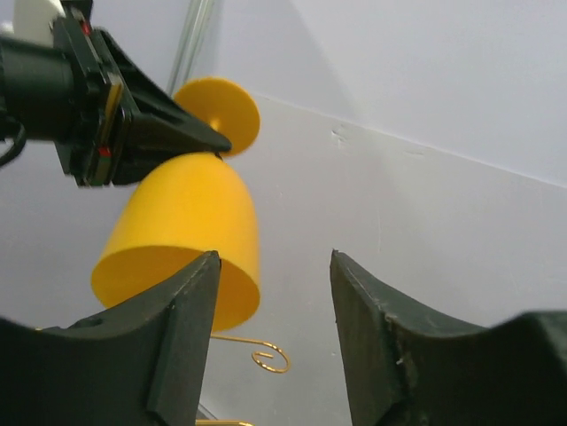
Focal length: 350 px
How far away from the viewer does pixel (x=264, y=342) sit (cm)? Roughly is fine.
60 cm
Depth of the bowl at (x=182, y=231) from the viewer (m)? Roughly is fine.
0.16 m
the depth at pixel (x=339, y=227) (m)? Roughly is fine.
0.55 m
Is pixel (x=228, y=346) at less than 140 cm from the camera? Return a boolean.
true
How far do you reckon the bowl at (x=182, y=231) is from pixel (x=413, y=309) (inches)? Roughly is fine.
4 in
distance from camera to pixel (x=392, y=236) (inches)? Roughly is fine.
20 in
